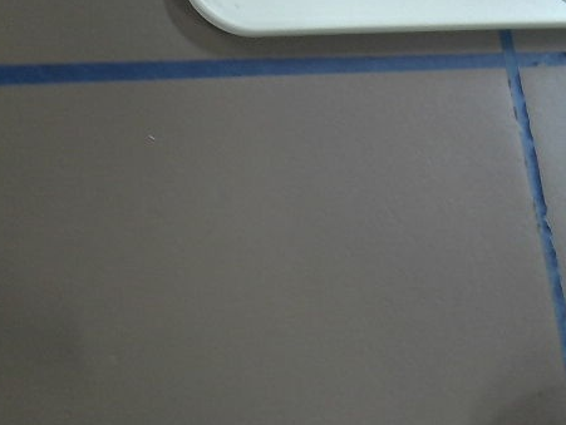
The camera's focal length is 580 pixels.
1. From the camera, how far is the spot at pixel (254, 181) in centimeters?
~29.9 centimetres
2. From the camera, how far is the spot at pixel (240, 18) in centimeters?
~30.7 centimetres
3. From the camera, how far is the spot at pixel (495, 315) in centimeters?
~34.1 centimetres
4. From the camera, how far is the spot at pixel (234, 379) in centimeters?
~27.9 centimetres
5. From the camera, how far is the spot at pixel (62, 57) in centimeters?
~27.4 centimetres
6. From the camera, how far is the spot at pixel (352, 277) in centimeters?
~31.1 centimetres
7. How far is the spot at pixel (254, 181) from the spot at pixel (352, 277) in centimeters?
~7.3 centimetres
